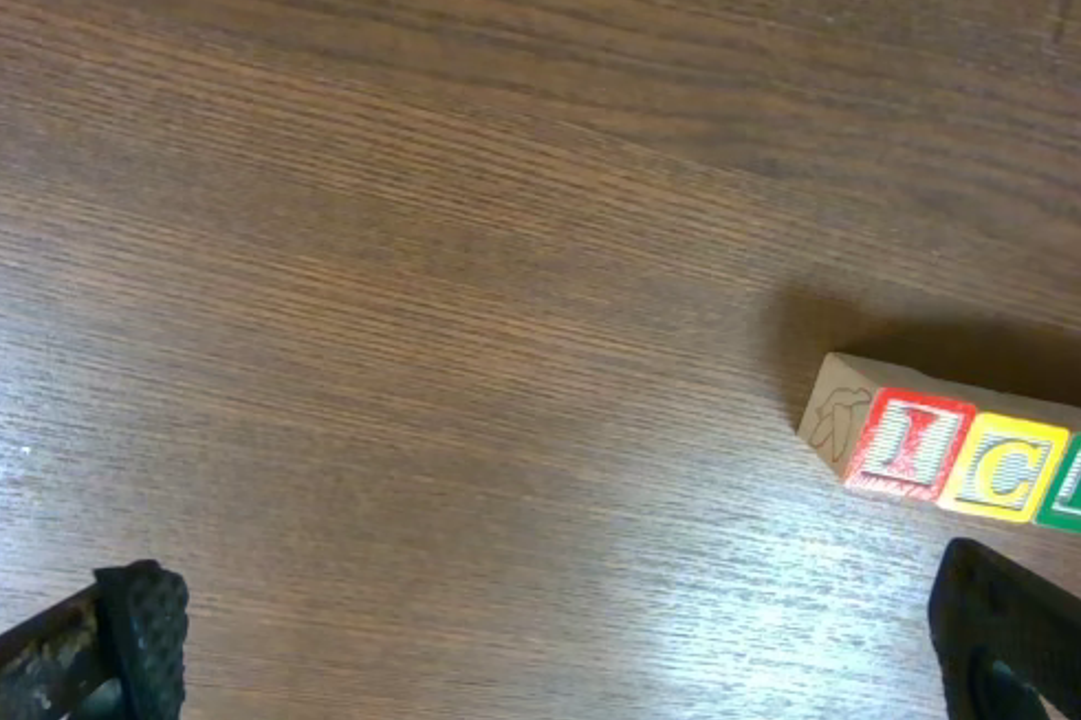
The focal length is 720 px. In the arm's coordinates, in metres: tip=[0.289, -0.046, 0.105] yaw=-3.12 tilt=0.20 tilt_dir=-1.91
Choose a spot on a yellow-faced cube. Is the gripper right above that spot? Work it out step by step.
Yellow-faced cube: at (1011, 452)
Where the gripper would land: (502, 354)
Offset right in the image ≈ 0.141 m
Offset up in the image ≈ -0.021 m
Image right, in the arm's axes = (cos(yaw), sin(yaw)) = (cos(-3.12), sin(-3.12)) = (-1.000, -0.022)
Image up, in the arm's axes = (-sin(yaw), cos(yaw)) = (0.022, -1.000)
Move = offset right × image right + offset up × image up = 0.141 × (-1.000, -0.022) + (-0.021) × (0.022, -1.000) = (-0.141, 0.018) m
Goal = tip + move = (0.289, -0.046) + (-0.141, 0.018) = (0.148, -0.028) m
Distance to move = √((-0.141)² + 0.018²) = 0.142 m
Lined up (within 0.02 m)? 0.142 ≥ 0.02, so no
